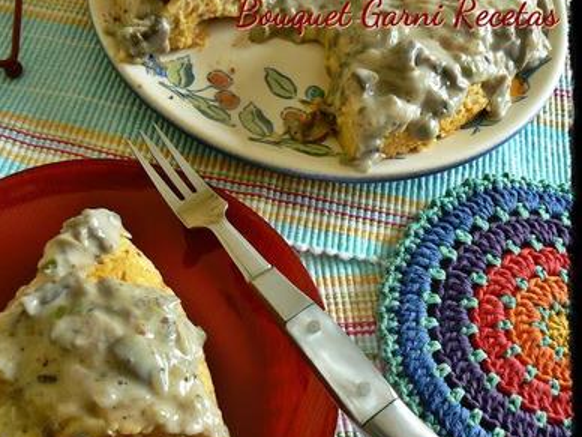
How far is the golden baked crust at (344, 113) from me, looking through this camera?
about 66.4 centimeters
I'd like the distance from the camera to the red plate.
about 58.4 centimeters
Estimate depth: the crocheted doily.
about 60.8 centimeters
